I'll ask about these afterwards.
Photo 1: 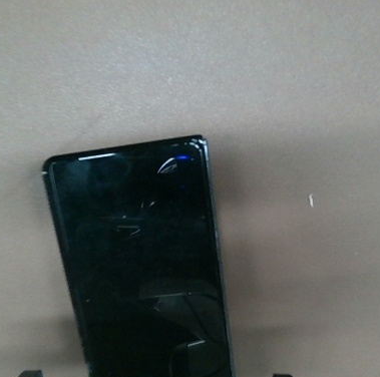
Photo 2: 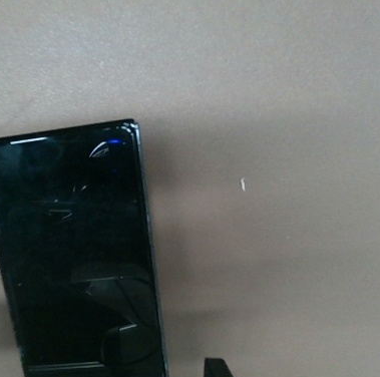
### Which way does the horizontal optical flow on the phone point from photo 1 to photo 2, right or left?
left

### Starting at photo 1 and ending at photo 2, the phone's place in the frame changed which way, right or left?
left

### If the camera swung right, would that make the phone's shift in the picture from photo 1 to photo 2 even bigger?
yes

